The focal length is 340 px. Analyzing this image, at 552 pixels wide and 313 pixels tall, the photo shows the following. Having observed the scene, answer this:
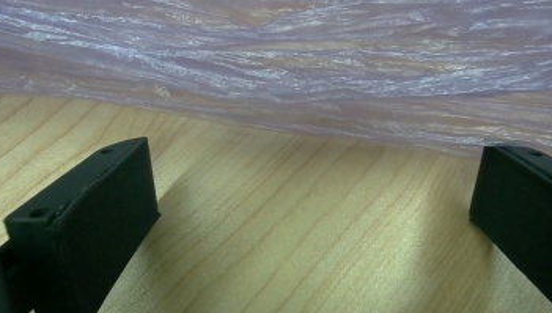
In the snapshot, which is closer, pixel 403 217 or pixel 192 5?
pixel 403 217

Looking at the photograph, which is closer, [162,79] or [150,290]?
[150,290]

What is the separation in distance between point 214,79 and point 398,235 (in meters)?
0.078

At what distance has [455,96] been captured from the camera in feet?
0.375

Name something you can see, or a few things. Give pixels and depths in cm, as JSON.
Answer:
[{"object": "bag", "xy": [282, 47], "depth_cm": 12.4}]

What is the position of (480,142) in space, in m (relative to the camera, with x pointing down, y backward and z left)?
(-0.005, -0.107, -0.066)

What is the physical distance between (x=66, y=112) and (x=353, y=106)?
0.314ft

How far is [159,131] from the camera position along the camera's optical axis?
4.37 inches

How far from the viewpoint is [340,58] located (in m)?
0.121

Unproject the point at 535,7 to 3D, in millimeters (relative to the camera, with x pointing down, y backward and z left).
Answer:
(-59, -130, -103)

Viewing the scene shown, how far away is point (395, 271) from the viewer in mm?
92

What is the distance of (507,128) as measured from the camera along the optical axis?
10.9 centimetres

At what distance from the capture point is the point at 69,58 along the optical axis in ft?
0.406

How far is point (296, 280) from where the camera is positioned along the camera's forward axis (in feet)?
0.302

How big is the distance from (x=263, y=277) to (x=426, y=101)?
78 mm

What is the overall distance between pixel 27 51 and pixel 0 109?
0.025 metres

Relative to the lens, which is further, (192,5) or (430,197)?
(192,5)

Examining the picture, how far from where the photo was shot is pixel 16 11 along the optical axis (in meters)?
0.134
